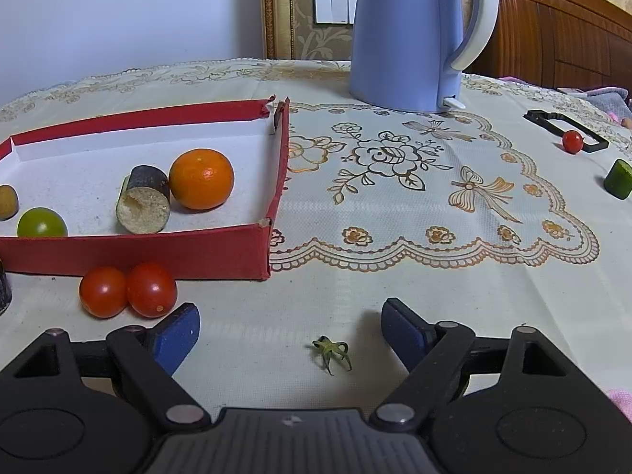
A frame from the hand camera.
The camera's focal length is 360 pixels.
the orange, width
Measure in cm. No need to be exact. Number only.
4
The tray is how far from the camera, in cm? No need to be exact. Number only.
29
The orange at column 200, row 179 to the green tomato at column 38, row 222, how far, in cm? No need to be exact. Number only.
11
